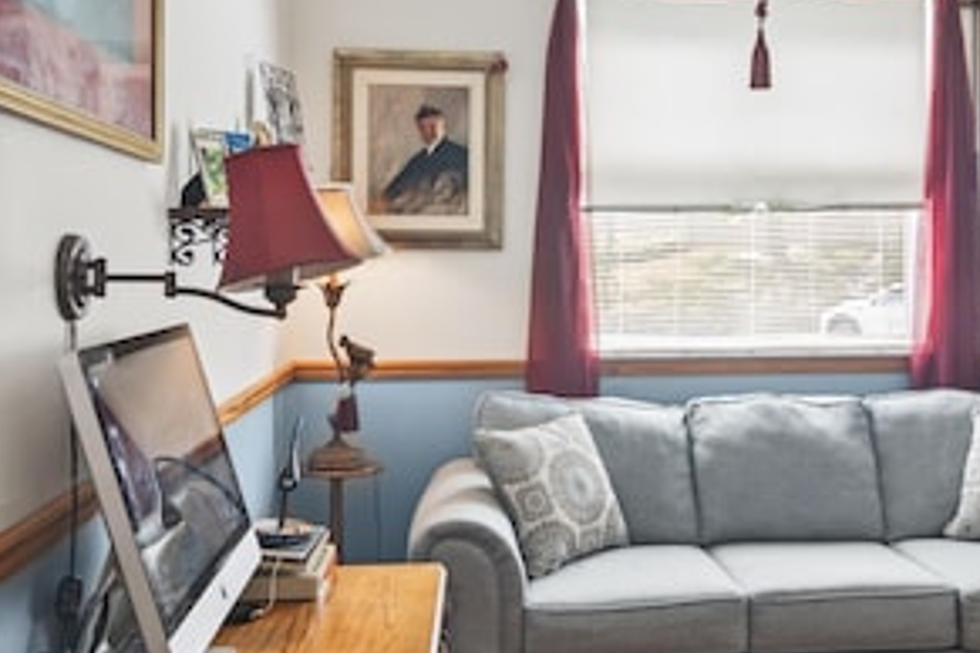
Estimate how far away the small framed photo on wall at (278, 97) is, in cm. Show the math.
Edge pixels: (269, 61), (269, 145)
True size ≈ 23.2 cm
Size in pixels = 145 − 61 = 84 px
Focal length ≈ 1200 px
Distance from the camera = focal length × true size ÷ size in pixels = 1200 × 23.2 ÷ 84 = 331.4 cm
